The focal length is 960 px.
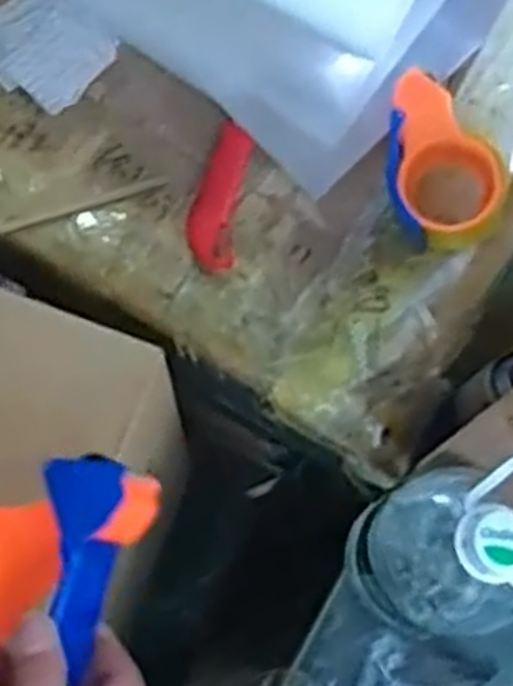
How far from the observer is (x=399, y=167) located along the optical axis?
0.752 metres

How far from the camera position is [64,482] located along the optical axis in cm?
48.4

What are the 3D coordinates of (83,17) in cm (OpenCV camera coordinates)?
(-15.4, -29.0, 82.7)

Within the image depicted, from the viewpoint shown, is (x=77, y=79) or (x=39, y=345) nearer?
(x=39, y=345)

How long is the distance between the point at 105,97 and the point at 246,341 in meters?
0.255

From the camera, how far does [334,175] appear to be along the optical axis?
82.4 centimetres

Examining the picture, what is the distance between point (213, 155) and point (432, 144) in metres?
0.190

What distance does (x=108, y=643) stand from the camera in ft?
1.737

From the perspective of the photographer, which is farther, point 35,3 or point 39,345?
point 35,3

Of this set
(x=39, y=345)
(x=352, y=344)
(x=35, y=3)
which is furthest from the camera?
(x=35, y=3)

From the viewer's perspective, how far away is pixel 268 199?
81.3cm

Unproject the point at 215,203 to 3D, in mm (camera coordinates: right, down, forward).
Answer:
(-35, -119, 799)

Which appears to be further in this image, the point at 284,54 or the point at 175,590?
the point at 175,590

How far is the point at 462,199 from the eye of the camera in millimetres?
793

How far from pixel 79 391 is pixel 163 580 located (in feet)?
2.822

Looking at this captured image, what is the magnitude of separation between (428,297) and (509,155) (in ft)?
0.451

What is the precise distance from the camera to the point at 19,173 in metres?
0.806

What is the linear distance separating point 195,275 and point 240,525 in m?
0.689

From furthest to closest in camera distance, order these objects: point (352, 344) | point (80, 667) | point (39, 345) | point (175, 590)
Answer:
1. point (175, 590)
2. point (352, 344)
3. point (39, 345)
4. point (80, 667)

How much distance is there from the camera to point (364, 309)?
77.1 cm

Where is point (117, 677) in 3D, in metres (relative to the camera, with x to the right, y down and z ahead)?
(-0.072, 0.169, 0.513)

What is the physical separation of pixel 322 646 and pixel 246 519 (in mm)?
603

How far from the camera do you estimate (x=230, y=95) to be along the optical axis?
0.818 meters
